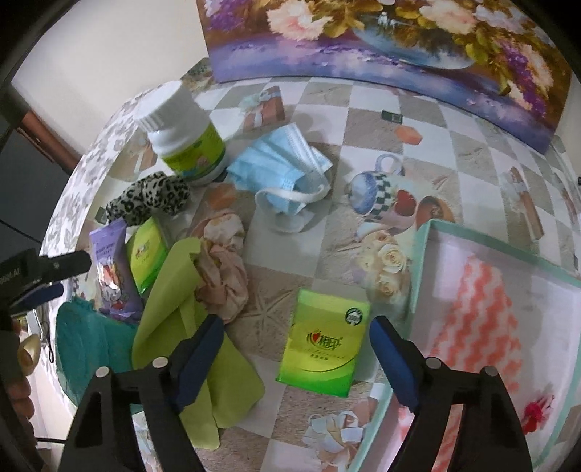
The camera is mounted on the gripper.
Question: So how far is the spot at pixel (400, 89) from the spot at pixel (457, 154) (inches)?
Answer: 5.3 in

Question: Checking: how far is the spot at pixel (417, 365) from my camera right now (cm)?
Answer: 6.7 cm

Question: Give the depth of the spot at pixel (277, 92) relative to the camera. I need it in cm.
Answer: 24.7 cm

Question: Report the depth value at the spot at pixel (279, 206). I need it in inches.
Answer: 6.3 in

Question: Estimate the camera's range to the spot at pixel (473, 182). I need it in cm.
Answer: 16.6 cm

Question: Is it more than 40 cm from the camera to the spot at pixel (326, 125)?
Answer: no

